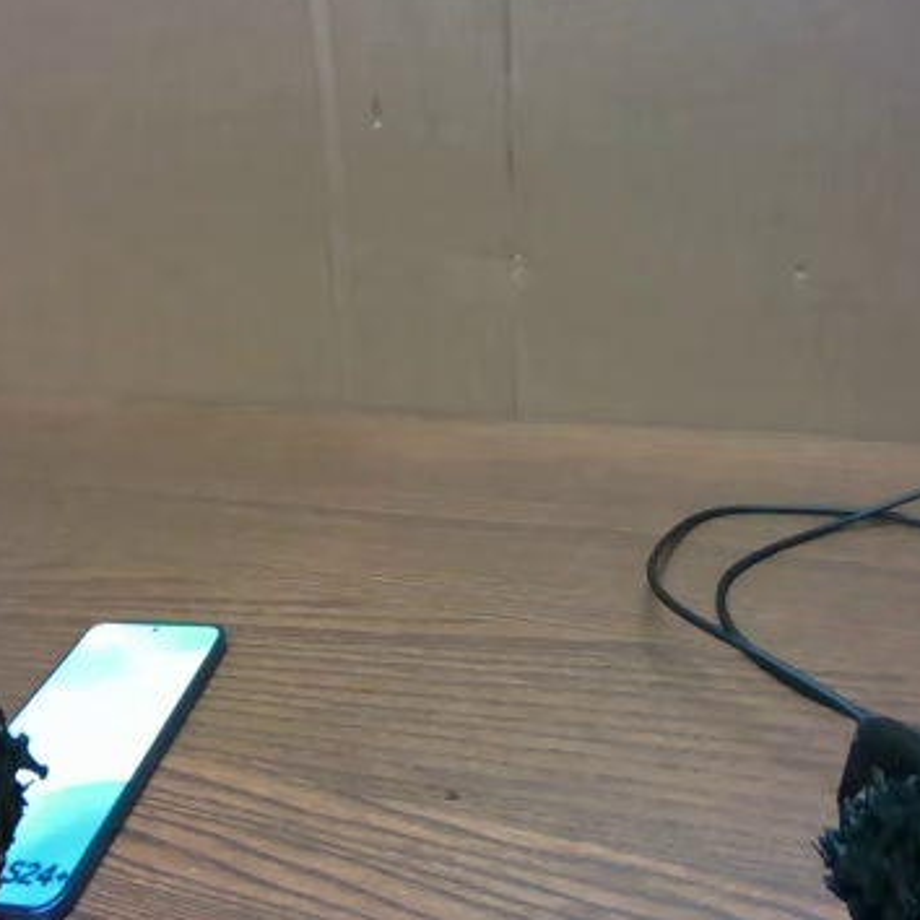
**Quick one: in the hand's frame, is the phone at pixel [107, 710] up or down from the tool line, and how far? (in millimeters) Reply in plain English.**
Move 189mm down.

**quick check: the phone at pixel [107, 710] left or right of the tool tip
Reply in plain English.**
That's left.

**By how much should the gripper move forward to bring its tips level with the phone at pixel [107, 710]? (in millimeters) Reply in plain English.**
I'd say 217mm.

